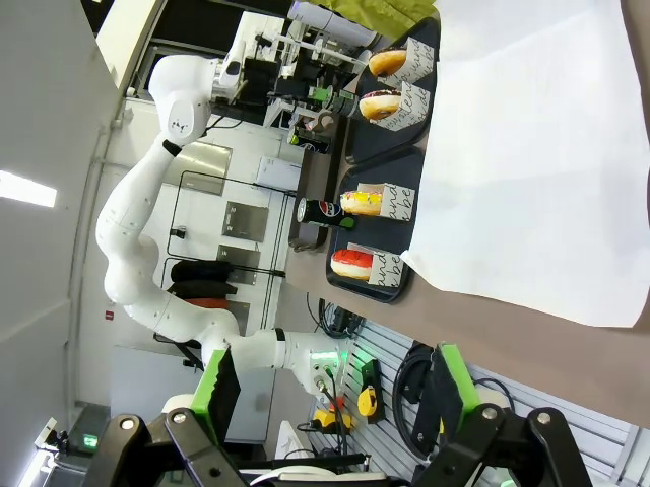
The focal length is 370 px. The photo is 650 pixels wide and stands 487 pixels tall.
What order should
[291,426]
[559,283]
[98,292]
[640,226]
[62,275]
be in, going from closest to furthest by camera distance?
[640,226]
[559,283]
[291,426]
[62,275]
[98,292]

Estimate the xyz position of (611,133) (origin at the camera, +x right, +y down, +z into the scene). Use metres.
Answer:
(0.256, -0.105, 0.246)

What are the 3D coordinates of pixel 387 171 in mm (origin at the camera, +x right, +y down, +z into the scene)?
(115, -147, 669)

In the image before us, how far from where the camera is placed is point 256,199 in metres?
4.38

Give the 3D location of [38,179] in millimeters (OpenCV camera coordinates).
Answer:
(-2217, -554, 2181)

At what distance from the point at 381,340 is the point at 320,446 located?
0.43 m

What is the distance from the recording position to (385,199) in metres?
0.55

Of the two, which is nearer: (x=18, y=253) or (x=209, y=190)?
(x=18, y=253)

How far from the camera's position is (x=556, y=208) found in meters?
0.30

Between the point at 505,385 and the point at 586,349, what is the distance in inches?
10.28

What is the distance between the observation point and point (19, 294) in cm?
211.0

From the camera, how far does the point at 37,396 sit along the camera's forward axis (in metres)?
2.40

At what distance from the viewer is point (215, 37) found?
13.767 ft

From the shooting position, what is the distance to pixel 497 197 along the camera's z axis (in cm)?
38.4

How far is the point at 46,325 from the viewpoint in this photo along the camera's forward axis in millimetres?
2648

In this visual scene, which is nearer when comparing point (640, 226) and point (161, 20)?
point (640, 226)

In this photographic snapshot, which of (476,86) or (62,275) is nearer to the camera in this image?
(476,86)

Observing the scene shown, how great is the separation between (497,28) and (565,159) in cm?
21.9

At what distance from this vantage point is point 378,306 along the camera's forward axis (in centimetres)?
61.6

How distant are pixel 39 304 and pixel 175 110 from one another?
3010mm

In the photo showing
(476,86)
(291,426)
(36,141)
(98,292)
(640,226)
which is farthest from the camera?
(98,292)

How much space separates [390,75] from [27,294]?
10.150 ft

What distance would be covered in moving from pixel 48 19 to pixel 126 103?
236.5cm
